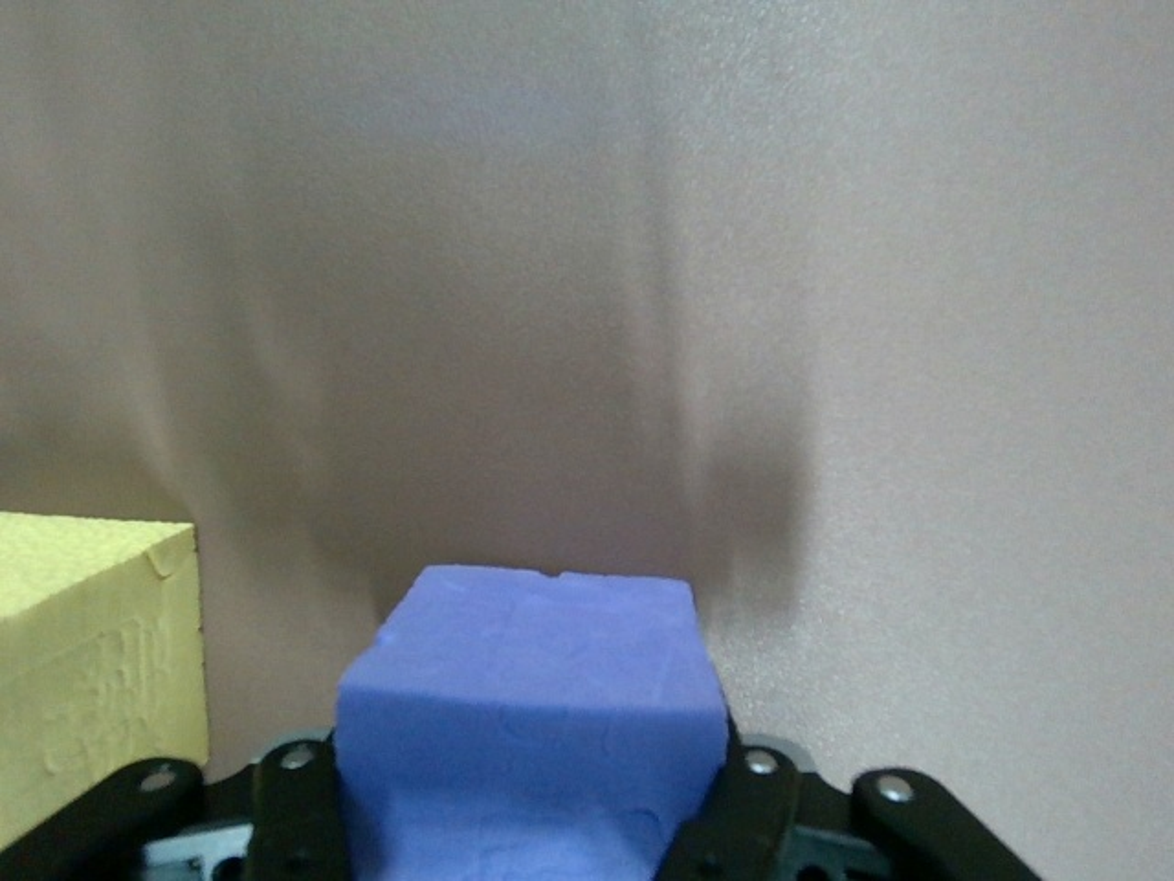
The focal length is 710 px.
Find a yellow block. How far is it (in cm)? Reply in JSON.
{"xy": [99, 595], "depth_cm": 14.1}
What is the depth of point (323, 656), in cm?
17.3
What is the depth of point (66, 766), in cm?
13.5
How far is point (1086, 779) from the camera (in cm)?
16.1
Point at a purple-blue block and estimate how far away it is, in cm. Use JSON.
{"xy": [532, 729], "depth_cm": 10.7}
